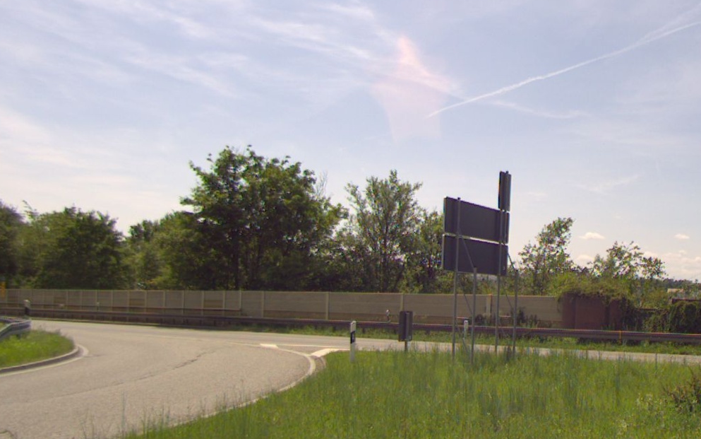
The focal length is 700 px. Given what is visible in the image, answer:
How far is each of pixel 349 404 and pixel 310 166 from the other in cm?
3756

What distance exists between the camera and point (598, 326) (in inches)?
1056

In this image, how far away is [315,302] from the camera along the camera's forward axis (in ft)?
127

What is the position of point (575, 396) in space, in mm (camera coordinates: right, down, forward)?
(2901, 2192, 8540)

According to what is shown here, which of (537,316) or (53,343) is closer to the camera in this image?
(53,343)

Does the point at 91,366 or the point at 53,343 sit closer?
the point at 91,366

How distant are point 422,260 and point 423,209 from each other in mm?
6912

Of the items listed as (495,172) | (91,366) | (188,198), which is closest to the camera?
(91,366)

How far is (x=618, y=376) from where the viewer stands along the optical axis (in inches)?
444

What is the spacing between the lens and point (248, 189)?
44109mm

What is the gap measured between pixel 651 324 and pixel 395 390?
20.3 meters

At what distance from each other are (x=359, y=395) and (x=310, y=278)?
37105 mm

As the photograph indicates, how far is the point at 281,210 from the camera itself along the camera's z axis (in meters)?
45.3

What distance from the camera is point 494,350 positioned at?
14.7m

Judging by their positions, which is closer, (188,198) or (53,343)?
(53,343)

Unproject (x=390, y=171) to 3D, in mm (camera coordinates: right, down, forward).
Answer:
(2678, -2947, 45471)

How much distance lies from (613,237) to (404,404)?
32.2 metres

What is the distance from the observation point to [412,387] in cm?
999

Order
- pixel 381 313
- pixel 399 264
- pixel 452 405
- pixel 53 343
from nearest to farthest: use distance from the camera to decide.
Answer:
pixel 452 405 < pixel 53 343 < pixel 381 313 < pixel 399 264

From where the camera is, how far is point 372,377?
1112cm

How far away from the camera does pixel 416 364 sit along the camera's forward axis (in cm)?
1280

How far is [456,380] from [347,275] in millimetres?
33107

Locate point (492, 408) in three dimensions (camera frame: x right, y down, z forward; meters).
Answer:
(1.68, 2.16, 8.01)
